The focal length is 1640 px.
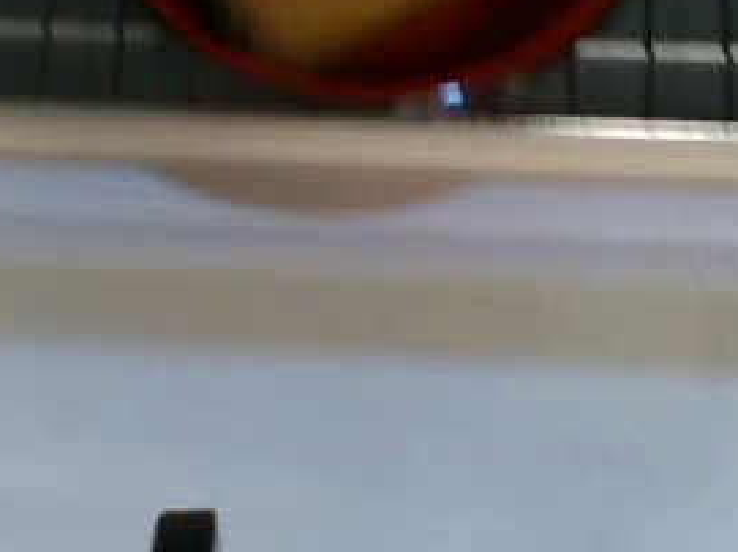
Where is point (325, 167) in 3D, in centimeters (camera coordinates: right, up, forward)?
(-1.4, 3.4, 51.7)

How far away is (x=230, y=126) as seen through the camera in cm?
51.3

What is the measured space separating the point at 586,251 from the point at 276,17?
121 mm

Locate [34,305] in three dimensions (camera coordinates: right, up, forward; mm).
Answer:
(-105, -9, 513)

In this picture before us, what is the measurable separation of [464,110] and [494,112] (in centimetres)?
2.2

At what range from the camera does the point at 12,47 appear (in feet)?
1.743

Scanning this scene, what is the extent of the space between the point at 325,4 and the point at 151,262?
0.330 feet

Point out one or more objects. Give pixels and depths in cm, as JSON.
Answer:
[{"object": "door", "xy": [306, 518], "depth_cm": 49.2}]

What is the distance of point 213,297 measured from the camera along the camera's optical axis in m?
0.513

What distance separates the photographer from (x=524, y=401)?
50.8 cm

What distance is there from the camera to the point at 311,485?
49.5cm

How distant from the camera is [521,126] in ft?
1.683

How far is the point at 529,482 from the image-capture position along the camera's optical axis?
19.59 inches

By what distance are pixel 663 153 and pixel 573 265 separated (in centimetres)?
4.6

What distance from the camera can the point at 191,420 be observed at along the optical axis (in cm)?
50.3
